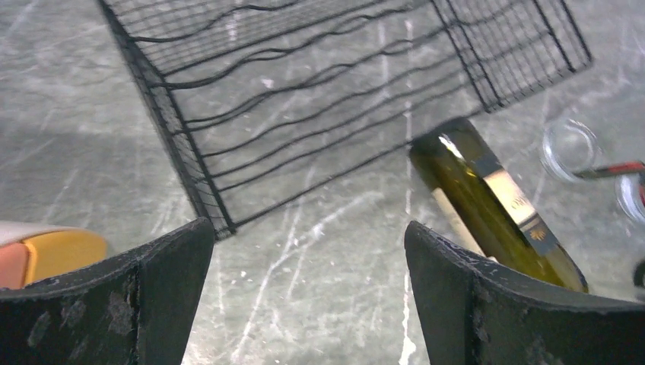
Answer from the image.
[request] Which is the more distant of the point at [408, 103] and the point at [592, 55]? Use a full sentence.
[reply] Of the two, the point at [408, 103] and the point at [592, 55], the farther is the point at [592, 55].
[request] Estimate the distance from the camera to the point at [379, 124]. Measure in meters. A rough figure will do. Use a full sentence.
[reply] The range from the camera to the point at [379, 124] is 0.41 meters.
[request] Give the depth of the point at [293, 14] relative to the camera. Measure in meters. A rough figure will do. Use a full sentence.
[reply] Measured from the camera, the point at [293, 14] is 0.41 meters away.
[request] What distance separates the point at [423, 204] from the camera, in meters? A rough figure will do. Use a full sentence.
[reply] The point at [423, 204] appears at a camera distance of 0.41 meters.
